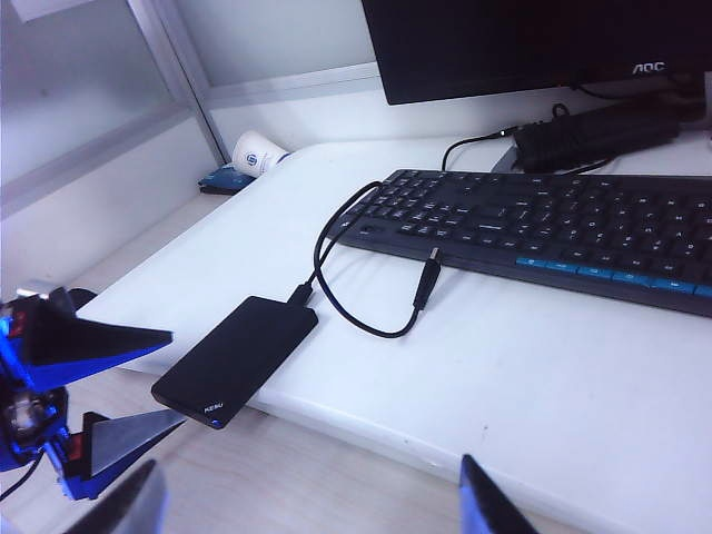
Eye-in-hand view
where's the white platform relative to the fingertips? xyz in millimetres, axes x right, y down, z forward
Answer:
(132, 38, 197)
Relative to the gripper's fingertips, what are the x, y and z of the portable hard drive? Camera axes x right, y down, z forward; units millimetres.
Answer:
(-101, 49, 275)
